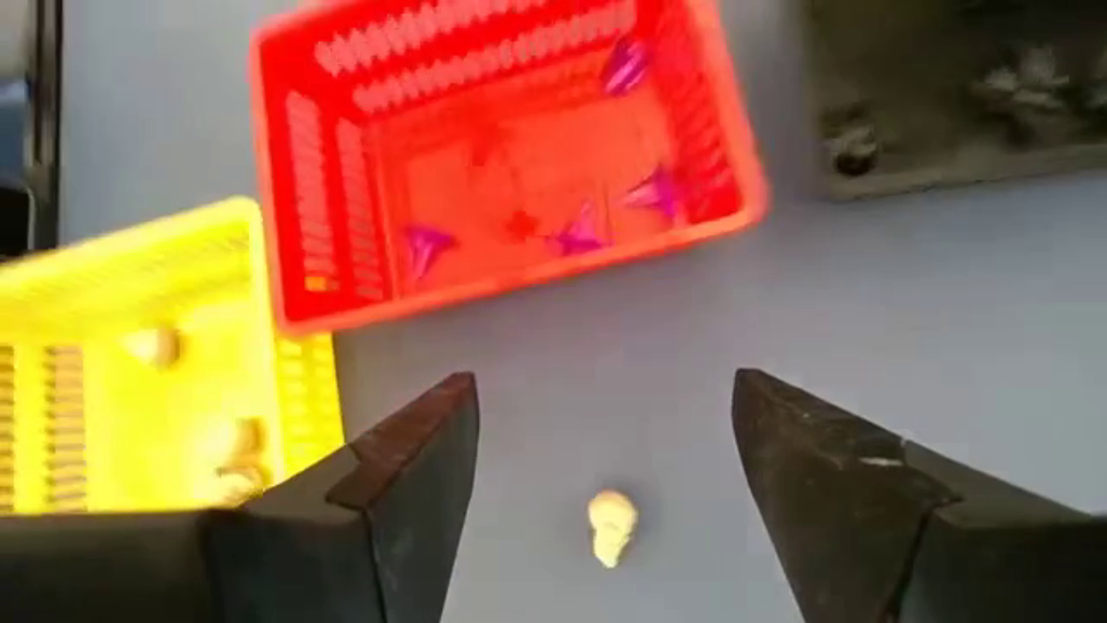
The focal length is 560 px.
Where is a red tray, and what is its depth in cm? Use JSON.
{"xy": [502, 156], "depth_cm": 23.5}
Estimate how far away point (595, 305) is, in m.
0.218
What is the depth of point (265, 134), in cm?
19.3
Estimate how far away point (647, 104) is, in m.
0.222
